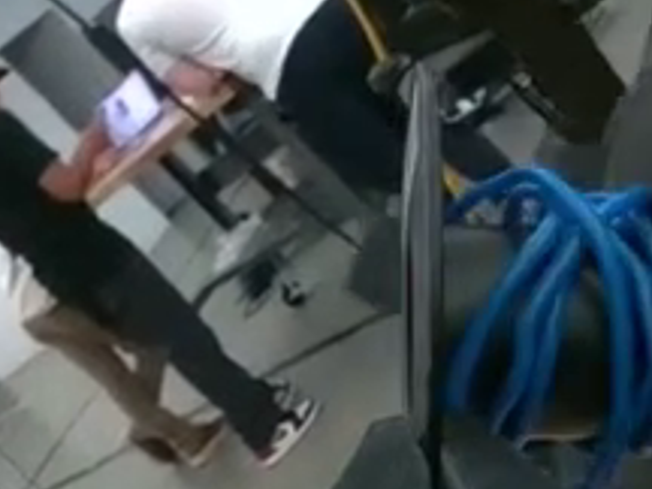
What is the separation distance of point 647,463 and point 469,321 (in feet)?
0.117

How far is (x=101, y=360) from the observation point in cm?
313.5

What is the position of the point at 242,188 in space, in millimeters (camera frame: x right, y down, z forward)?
(-312, -208, 3729)

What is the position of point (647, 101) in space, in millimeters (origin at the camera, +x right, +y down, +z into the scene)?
(49, -22, 148)

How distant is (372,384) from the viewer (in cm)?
297.8

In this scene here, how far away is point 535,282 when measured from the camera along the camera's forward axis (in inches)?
5.22

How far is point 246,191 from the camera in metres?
3.728

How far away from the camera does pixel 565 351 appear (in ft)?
0.433

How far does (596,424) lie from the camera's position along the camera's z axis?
0.134 metres

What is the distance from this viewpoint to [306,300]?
12.964 ft

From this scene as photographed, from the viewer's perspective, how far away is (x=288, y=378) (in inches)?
137.47

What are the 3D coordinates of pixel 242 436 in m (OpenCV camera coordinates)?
(-0.268, 0.624, 3.158)

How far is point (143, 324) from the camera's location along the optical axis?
117.57 inches

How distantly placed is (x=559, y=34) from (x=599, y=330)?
46.3cm
